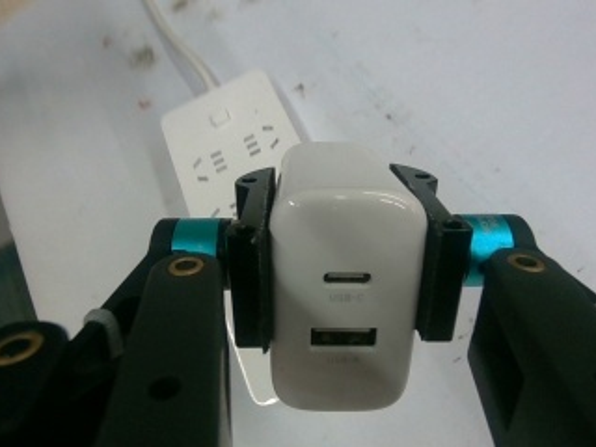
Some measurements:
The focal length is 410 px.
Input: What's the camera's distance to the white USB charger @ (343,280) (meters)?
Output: 0.083 m from the camera.
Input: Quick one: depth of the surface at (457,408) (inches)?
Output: It's 8.6 in away.
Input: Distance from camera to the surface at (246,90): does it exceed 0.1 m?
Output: Yes.
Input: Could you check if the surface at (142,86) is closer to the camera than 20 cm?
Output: No.
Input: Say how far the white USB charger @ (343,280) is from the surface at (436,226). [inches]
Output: 0.9 in
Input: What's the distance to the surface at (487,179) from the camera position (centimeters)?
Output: Its depth is about 26.1 cm.
